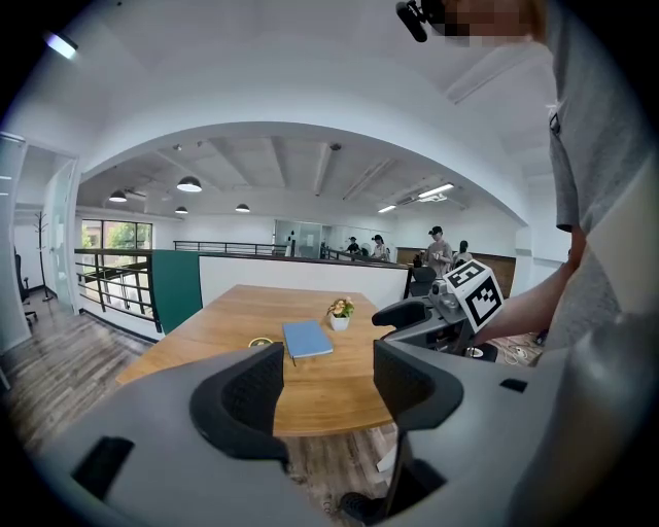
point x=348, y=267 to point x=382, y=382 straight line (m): 1.17
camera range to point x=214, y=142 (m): 2.71
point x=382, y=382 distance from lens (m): 0.09
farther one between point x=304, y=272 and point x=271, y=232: point x=271, y=232
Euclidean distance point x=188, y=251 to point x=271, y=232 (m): 5.32
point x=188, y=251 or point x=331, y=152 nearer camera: point x=188, y=251
